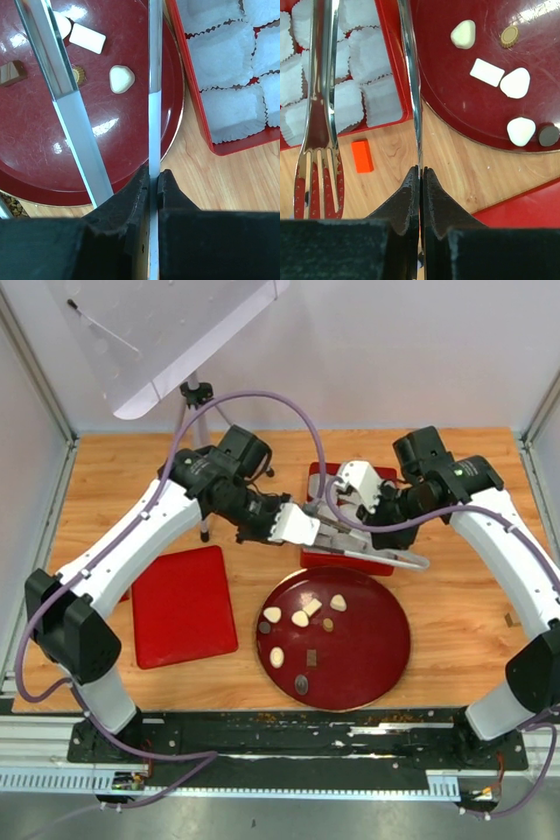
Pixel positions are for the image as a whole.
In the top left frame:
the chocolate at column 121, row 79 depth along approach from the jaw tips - 6.5 in
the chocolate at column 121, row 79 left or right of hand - Left
